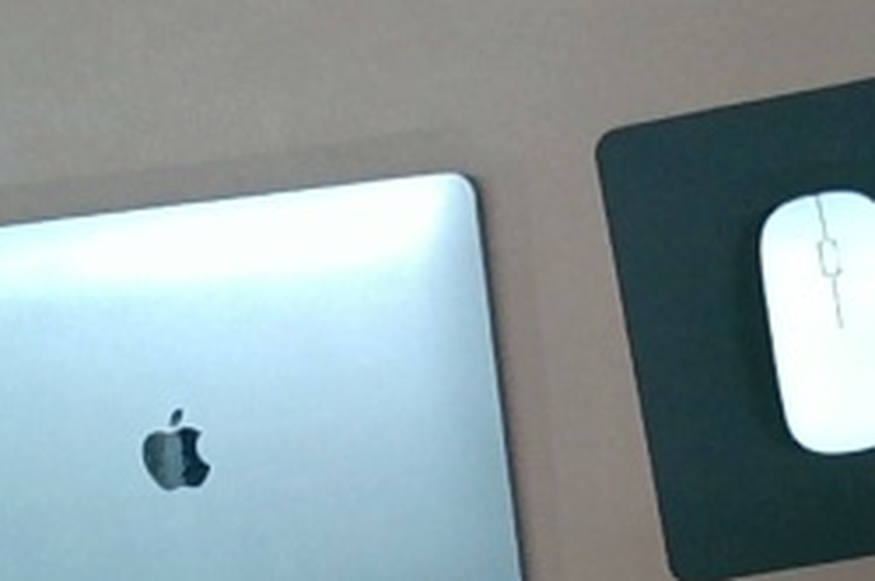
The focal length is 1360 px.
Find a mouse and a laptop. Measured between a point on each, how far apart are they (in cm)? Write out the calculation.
Mouse: pixel (845, 362), depth ≈ 57.7 cm
Laptop: pixel (201, 432), depth ≈ 61.9 cm
Gap across the image ≈ 28.6 cm
Depth gap = 61.9 - 57.7 = 4.2 cm
Distance = √(gap across the image² + depth gap²) = √(28.6² + 4.2²) = 28.9 cm
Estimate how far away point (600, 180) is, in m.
0.596
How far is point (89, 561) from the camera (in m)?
0.635
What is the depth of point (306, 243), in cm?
60.0
